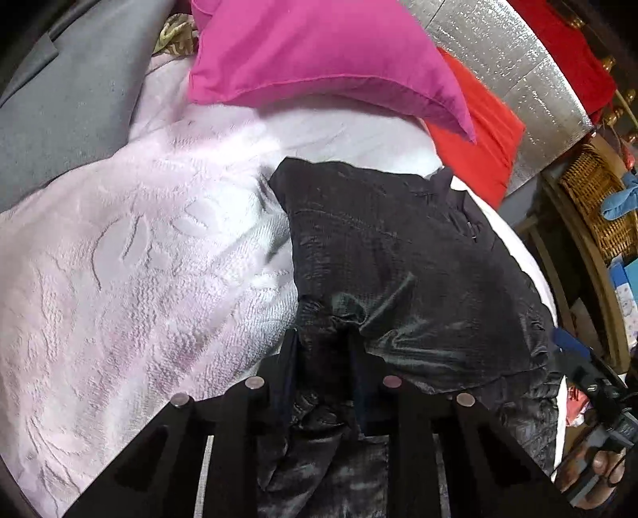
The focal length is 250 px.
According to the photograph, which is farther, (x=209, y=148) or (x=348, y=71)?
(x=209, y=148)

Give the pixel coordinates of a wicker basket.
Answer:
(598, 199)

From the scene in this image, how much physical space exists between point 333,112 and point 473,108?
1.963 feet

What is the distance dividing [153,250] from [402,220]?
7.25 inches

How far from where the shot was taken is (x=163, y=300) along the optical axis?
12.4cm

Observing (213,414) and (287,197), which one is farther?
(287,197)

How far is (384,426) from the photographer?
0.07 meters

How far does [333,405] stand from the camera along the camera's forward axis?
103 mm

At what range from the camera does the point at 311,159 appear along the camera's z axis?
24.3 cm

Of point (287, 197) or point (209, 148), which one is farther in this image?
point (209, 148)

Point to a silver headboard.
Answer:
(510,64)

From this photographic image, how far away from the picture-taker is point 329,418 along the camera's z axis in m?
0.10

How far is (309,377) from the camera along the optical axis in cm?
10.3

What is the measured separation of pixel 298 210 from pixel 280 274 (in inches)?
1.69

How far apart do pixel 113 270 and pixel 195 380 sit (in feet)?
0.29

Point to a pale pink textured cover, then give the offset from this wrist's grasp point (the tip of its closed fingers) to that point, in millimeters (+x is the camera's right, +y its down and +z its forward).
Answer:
(120, 259), offset (-130, -44, -8)

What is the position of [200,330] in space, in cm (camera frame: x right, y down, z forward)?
(-6.6, 3.2, 12.5)

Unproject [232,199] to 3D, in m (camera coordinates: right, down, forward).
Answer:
(-0.068, -0.059, 0.182)

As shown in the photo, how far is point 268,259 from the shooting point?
0.542 feet

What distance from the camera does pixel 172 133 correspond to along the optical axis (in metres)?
0.19
